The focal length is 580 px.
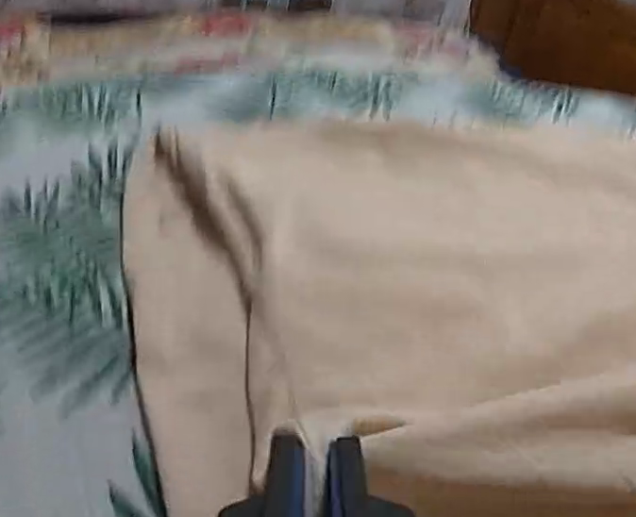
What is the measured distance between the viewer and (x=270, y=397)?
0.203 meters

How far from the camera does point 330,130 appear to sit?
0.370m

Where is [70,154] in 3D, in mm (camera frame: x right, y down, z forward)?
(-152, -66, 332)

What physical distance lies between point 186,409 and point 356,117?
24.8cm

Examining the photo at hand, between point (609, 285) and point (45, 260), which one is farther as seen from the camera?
point (609, 285)

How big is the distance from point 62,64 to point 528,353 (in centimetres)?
119.4

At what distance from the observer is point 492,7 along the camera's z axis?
2.199 m

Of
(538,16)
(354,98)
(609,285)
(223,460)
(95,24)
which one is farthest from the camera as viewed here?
(538,16)

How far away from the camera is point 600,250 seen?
316mm

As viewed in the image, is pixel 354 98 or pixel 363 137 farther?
pixel 354 98

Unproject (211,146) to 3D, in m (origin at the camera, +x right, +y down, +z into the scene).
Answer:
(-0.061, -0.065, 0.328)

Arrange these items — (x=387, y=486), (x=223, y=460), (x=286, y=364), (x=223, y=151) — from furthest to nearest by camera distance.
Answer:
(x=223, y=151) > (x=286, y=364) > (x=223, y=460) > (x=387, y=486)

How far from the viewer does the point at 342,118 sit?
1.254ft

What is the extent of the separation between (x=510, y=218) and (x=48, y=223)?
259mm

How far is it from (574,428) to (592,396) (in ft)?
0.044

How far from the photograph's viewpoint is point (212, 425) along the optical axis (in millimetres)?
199

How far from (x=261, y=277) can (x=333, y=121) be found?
17.2 centimetres

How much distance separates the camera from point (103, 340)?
0.744 feet

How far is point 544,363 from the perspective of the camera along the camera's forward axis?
236mm

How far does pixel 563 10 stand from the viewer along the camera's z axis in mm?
1805

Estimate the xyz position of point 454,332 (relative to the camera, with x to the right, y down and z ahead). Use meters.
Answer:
(0.058, 0.031, 0.241)

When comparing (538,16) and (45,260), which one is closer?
(45,260)

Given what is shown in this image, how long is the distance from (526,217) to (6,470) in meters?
0.303
